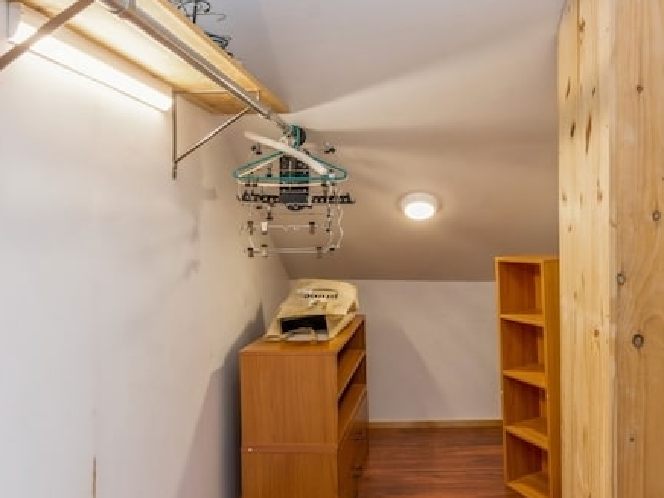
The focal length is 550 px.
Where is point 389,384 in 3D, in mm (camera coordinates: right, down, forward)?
(411, 957, 3891)

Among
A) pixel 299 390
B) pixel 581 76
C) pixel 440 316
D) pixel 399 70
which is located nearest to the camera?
pixel 581 76

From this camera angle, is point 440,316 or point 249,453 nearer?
point 249,453

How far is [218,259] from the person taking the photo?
8.23 ft

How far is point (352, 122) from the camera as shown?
2.37 meters

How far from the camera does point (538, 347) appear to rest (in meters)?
3.10

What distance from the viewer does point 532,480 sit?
2.85m

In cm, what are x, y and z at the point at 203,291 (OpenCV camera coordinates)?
(-52, 17, 233)

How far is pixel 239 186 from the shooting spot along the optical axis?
2587mm

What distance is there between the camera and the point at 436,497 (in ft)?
9.15

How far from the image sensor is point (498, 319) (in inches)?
119

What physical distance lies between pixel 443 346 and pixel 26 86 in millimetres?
3114

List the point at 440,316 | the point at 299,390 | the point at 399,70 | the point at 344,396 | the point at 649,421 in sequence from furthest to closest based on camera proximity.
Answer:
the point at 440,316, the point at 344,396, the point at 299,390, the point at 399,70, the point at 649,421

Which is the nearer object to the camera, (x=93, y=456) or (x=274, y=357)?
(x=93, y=456)

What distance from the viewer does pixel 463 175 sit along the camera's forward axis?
2.75 meters

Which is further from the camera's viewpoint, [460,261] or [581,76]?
[460,261]

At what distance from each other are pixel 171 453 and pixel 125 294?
67 cm

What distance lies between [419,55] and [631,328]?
128 centimetres

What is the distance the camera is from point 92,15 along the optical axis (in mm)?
1289

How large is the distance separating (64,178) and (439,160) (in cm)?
170

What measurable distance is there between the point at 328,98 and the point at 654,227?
4.83 feet

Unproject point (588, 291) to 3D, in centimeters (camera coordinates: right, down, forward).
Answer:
(62, 10, 127)

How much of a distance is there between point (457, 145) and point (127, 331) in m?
1.58
